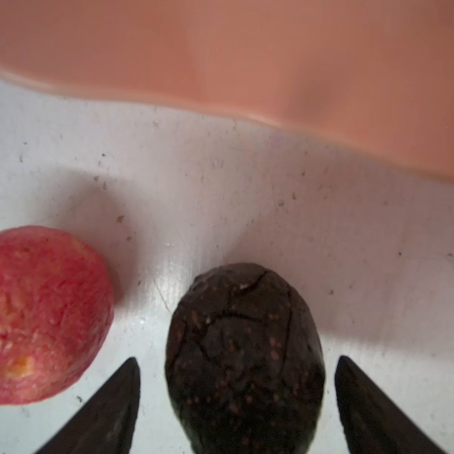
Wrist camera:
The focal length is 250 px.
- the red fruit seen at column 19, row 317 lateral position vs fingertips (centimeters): left by 7.2
